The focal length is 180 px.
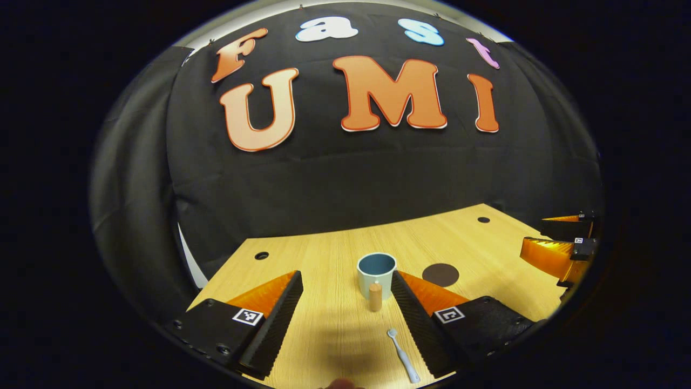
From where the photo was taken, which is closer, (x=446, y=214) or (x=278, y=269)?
(x=278, y=269)

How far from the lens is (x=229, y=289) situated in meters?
0.375

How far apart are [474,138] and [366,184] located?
21.37 inches

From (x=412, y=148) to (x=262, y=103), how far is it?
585 millimetres

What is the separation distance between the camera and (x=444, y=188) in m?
0.645

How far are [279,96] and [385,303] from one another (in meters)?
0.769

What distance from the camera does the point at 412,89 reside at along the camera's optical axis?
1.540 feet

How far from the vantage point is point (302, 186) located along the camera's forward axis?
2.074ft

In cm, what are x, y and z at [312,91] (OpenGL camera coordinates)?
(-11.0, 41.6, -48.5)

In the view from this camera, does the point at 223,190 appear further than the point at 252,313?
Yes

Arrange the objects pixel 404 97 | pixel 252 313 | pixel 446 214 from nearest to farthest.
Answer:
pixel 252 313
pixel 404 97
pixel 446 214

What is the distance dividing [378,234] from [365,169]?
28.1 centimetres

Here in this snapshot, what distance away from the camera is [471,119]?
507 millimetres

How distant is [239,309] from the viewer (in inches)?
2.48

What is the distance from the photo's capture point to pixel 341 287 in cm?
38.9

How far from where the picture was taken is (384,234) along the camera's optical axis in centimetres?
63.5

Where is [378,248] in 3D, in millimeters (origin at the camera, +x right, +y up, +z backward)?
(117, -194, -554)

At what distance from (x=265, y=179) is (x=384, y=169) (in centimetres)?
45.1

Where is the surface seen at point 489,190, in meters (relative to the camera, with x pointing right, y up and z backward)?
(0.744, 0.039, -0.652)

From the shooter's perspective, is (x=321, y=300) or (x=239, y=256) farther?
(x=239, y=256)

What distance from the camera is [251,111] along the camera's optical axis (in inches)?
19.74

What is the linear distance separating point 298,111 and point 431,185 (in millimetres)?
596

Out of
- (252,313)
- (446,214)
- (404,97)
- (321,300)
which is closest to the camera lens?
(252,313)
